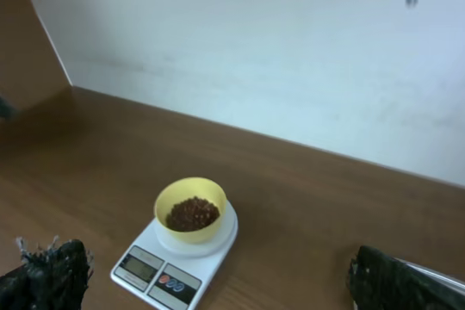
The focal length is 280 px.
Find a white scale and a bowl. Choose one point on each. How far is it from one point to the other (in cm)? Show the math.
White scale: at (165, 269), depth ~ 44.7 cm
Bowl: at (188, 188), depth ~ 51.9 cm
Difference across the image ~ 12.6 cm
Depth difference = 51.9 - 44.7 = 7.2 cm
Straight-line distance = sqrt(difference across the image**2 + depth difference**2) = sqrt(12.6**2 + 7.2**2) = 14.5 cm
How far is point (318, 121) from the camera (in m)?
0.65
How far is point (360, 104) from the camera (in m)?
0.58
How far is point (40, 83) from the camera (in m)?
0.98
